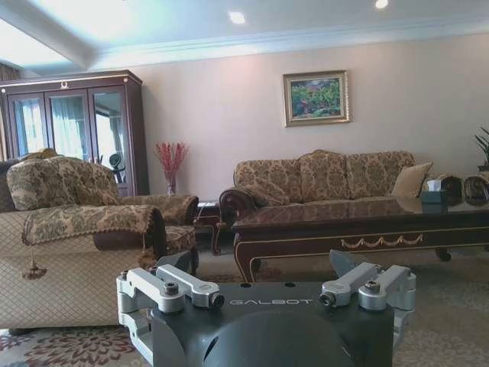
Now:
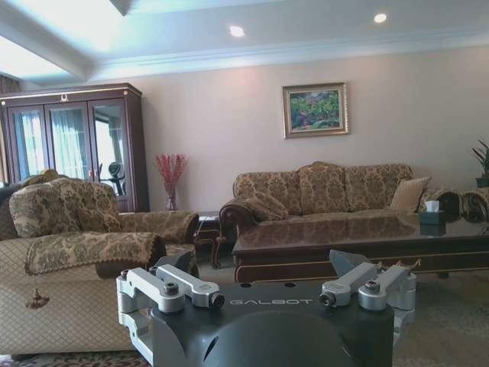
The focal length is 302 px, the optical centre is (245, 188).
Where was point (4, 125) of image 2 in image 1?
[4, 112]
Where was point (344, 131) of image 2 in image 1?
[346, 119]
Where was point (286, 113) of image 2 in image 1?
[287, 101]
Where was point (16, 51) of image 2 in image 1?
[16, 36]
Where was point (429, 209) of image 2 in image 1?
[431, 189]
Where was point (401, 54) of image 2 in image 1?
[402, 42]
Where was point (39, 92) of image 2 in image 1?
[39, 80]
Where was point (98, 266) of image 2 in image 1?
[95, 237]
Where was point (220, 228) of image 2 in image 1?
[220, 213]
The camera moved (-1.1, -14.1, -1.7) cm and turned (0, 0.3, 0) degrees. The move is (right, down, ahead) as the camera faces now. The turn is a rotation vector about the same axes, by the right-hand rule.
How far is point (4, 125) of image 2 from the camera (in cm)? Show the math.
Match in image 1: (4, 112)
Lens distortion: small
Corrected for the turn = (4, 112) rotated by (0, -0.3, 0) degrees = (1, 112)
Disparity in y = 112 - 125 = -13 px
Pixels from centre = 112 - 188 = -76 px
Depth = (focal length * move down - pixels from centre * move ahead) / disparity = (302 * (-14.1) - (-76) * (-1.7)) / (-13) = (-4258.2 - 129.2) / (-13) = -4387.4 / (-13) = 337.5 cm
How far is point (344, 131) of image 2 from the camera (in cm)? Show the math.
Match in image 1: (346, 119)
Lens distortion: small
Corrected for the turn = (346, 119) rotated by (0, -0.3, 0) degrees = (344, 119)
Disparity in y = 119 - 131 = -12 px
Pixels from centre = 119 - 188 = -69 px
Depth = (focal length * move down - pixels from centre * move ahead) / disparity = (302 * (-14.1) - (-69) * (-1.7)) / (-12) = (-4258.2 - 117.3) / (-12) = -4375.5 / (-12) = 364.6 cm
